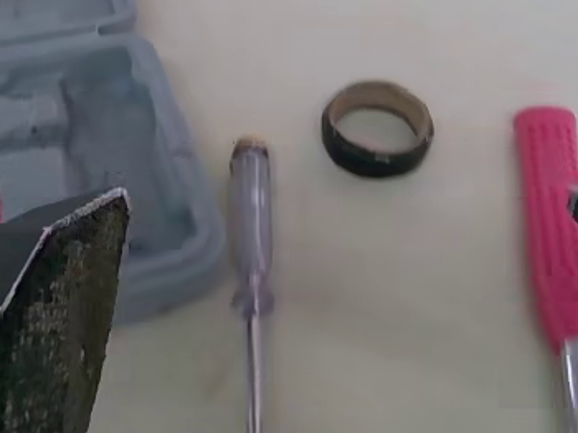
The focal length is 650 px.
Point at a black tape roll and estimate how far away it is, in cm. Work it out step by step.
Pixel: (365, 161)
Edges: (322, 129), (433, 129)
Size in the image = 433 − 322 = 111 px
Real size ≈ 4.1 cm
Distance from the camera = focal length × real size ÷ size in the image = 650 × 4.1 ÷ 111 = 24.0 cm
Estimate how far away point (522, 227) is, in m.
0.215
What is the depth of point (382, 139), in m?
0.241
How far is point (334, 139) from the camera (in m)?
0.231
